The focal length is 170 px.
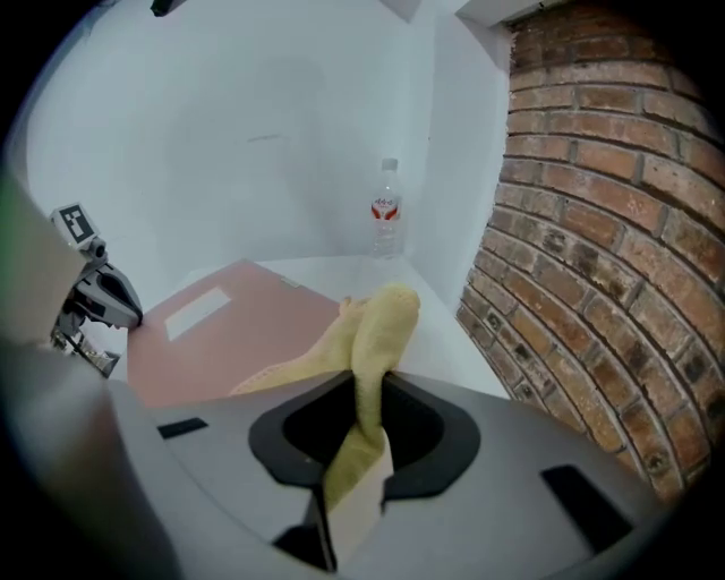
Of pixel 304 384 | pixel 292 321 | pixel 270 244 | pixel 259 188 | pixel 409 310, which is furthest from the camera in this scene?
pixel 270 244

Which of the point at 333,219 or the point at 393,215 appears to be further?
the point at 333,219

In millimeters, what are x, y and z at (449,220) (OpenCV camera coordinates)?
(204, -166, 383)

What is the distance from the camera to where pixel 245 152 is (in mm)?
321

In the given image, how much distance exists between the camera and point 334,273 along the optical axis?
363 millimetres

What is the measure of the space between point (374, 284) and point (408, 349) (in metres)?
0.154

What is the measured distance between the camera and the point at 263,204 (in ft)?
1.329

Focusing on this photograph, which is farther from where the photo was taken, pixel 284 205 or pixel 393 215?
pixel 284 205

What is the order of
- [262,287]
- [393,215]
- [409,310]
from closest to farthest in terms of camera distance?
[409,310], [262,287], [393,215]

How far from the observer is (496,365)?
0.358m

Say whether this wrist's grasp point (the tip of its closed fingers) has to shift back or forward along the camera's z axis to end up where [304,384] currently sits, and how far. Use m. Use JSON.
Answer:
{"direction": "back", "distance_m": 0.026}

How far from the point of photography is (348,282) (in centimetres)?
33.7

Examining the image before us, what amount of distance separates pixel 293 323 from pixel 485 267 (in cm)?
46.3

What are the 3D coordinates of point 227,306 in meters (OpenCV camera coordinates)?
(-0.168, 0.022, 0.174)

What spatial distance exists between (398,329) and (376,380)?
0.036m

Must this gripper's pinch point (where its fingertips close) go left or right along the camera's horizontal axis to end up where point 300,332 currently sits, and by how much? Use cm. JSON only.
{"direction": "left", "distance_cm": 5.6}

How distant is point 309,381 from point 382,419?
0.180 ft

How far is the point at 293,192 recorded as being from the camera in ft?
1.331

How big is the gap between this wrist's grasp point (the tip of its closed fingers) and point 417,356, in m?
0.124

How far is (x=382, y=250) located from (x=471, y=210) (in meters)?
0.254

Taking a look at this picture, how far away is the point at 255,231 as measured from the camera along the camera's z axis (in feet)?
1.436

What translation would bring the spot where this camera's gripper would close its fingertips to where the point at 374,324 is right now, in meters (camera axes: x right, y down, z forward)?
(0.013, -0.028, 0.007)

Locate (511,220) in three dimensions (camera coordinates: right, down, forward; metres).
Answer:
(0.329, -0.153, 0.306)

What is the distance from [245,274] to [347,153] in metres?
0.382

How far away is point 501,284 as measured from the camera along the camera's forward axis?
0.353m

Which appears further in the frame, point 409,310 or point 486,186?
point 486,186

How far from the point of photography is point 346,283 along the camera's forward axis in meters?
0.332
